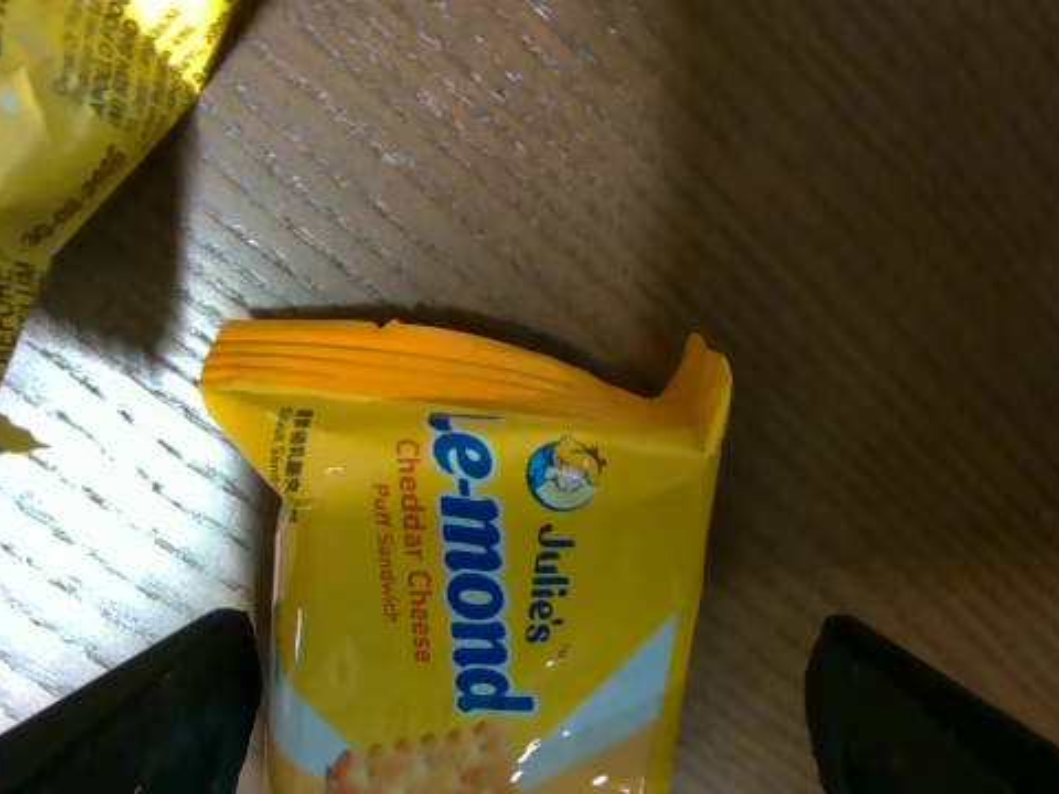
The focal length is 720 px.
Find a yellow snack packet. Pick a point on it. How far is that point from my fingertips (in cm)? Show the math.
Where the fingertips would meet: pixel (522, 651), depth ≈ 9.5 cm
Yellow snack packet: pixel (495, 486), depth ≈ 7.5 cm
Forward = object depth − fingertip depth = 7.5 − 9.5 = -2.0 cm
Right of the fingertips ≈ -0.3 cm
Down from the fingertips ≈ -2.4 cm
Total distance = √(forward² + right² + down²) = √((-2.0)² + (-0.3)² + (-2.4)²) = 3.1 cm
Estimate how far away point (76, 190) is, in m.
0.073
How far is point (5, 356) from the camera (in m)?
0.070
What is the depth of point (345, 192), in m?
0.090
